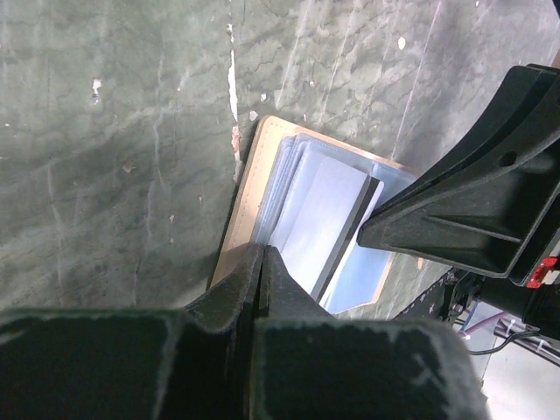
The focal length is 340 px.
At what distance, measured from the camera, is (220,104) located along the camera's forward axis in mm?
129

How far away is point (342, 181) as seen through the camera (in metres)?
0.17

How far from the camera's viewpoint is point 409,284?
312mm

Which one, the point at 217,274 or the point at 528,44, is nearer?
the point at 217,274

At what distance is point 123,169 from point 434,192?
0.468 ft

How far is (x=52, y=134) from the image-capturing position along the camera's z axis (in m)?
0.10

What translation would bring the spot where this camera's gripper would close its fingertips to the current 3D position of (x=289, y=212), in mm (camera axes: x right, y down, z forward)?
(3, -19, 6)

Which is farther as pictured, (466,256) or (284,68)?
(466,256)

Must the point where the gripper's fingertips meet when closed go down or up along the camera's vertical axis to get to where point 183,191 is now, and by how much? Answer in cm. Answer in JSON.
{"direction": "up", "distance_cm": 2.7}

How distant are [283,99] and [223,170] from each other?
41 mm

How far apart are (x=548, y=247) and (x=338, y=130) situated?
4.58 inches

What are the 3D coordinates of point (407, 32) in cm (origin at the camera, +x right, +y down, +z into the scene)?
(7.3, -10.3, 19.4)

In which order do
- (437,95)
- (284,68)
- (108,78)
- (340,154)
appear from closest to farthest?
(108,78) → (284,68) → (340,154) → (437,95)

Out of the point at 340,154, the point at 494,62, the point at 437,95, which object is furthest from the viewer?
the point at 494,62

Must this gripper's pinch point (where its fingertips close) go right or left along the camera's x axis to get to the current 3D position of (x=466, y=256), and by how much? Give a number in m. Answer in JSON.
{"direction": "right", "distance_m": 0.102}

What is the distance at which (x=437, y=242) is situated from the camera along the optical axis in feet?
0.62

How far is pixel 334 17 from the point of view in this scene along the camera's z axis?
0.505 ft

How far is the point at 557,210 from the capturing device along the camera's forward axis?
15.9 centimetres

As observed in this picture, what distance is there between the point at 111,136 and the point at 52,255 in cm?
4.1

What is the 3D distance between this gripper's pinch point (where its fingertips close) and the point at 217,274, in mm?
30

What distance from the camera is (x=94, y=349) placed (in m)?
0.03

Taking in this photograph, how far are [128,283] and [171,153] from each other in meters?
0.05

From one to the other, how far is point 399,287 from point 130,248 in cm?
24.1

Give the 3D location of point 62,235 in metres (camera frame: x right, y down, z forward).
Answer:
(-0.067, 0.007, 0.105)

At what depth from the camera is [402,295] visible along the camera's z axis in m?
0.31

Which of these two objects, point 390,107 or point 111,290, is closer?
point 111,290

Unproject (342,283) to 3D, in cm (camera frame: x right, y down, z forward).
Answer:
(3.9, 4.4, 21.2)
